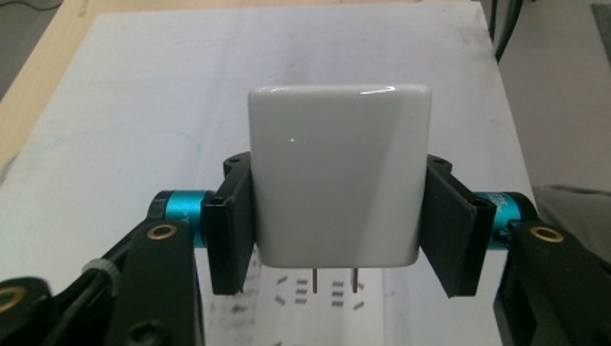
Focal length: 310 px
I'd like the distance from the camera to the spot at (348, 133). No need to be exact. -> about 0.08 m
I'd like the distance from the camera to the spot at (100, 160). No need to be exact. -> about 0.32 m
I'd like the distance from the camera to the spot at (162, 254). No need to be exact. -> about 0.06 m
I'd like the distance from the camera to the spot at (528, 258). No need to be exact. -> about 0.06 m
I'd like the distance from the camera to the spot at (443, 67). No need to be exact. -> about 0.33 m
